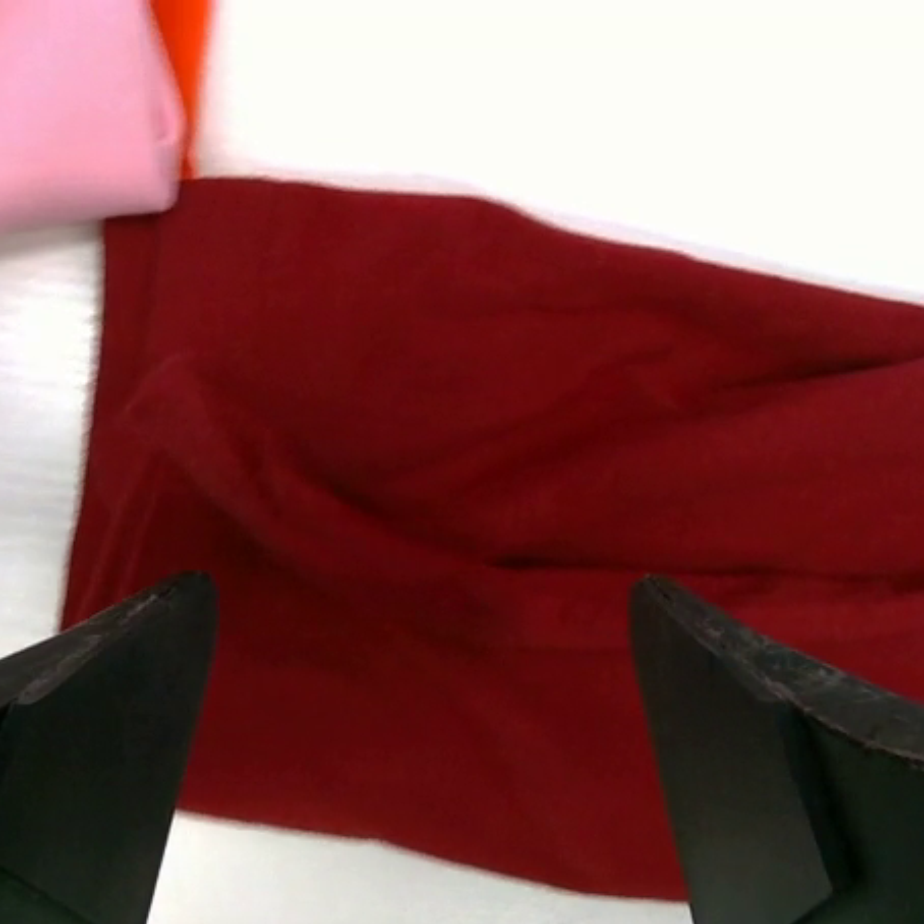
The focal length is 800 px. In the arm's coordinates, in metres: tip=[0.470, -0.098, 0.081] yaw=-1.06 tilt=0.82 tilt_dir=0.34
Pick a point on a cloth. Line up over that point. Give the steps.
Cloth: pixel (428, 422)
Going straight down, the gripper lands at: (394, 549)
Offset right in the picture ≈ 0.009 m
Offset up in the picture ≈ 0.030 m
Picture right, in the arm's axes = (cos(yaw), sin(yaw)) = (cos(-1.06), sin(-1.06)) = (0.489, -0.872)
Picture up, in the arm's axes = (-sin(yaw), cos(yaw)) = (0.872, 0.489)
Move = offset right × picture right + offset up × picture up = 0.009 × (0.489, -0.872) + 0.030 × (0.872, 0.489) = (0.031, 0.007) m
Target = tip + move = (0.470, -0.098) + (0.031, 0.007) = (0.501, -0.091) m
Distance to move = √(0.031² + 0.007²) = 0.032 m
Lined up before the move (within 0.02 m)? 0.032 ≥ 0.02, so no
